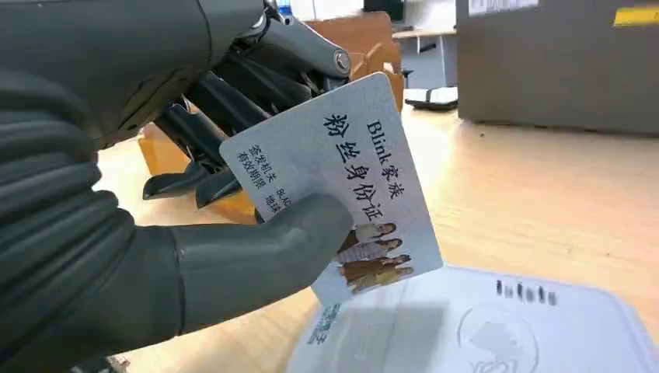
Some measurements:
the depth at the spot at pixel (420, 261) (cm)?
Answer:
Roughly 15.2 cm.
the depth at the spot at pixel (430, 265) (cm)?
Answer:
Roughly 15.3 cm.
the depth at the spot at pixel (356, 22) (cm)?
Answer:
Roughly 29.4 cm.
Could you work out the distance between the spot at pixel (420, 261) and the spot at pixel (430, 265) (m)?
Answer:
Looks like 0.005 m.
